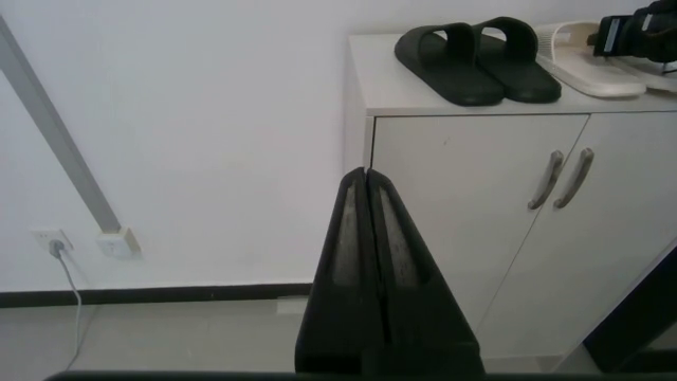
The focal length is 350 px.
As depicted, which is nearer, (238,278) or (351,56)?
(351,56)

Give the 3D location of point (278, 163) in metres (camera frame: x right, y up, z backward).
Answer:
(-0.130, 0.074, -0.774)

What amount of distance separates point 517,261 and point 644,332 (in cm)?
55.0

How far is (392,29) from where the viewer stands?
62.0 cm

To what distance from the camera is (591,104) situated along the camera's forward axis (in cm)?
40.5

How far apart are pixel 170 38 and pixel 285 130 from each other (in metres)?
0.26

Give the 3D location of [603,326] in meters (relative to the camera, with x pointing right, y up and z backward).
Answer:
(0.747, -0.363, -0.944)

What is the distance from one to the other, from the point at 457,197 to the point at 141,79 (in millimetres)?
606

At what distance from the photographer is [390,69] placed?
1.547ft

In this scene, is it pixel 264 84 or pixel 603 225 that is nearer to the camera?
pixel 603 225

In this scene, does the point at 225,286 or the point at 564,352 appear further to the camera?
the point at 225,286

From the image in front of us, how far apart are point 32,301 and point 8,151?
562 millimetres

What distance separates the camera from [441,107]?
0.39m

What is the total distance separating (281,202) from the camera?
0.85 meters

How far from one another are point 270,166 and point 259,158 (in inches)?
1.22

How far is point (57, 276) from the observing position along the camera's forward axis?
0.98m

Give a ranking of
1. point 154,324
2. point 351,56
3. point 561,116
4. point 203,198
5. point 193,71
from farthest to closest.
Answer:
point 154,324 → point 203,198 → point 193,71 → point 351,56 → point 561,116

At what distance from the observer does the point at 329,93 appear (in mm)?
678

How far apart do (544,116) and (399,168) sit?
0.18 meters

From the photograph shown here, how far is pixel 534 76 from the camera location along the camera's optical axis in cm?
42.0

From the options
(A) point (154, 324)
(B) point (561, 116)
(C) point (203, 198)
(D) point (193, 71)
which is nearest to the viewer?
(B) point (561, 116)

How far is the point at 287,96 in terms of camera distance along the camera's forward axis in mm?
679

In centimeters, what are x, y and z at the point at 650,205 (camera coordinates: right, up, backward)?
(48.3, -1.4, -51.9)
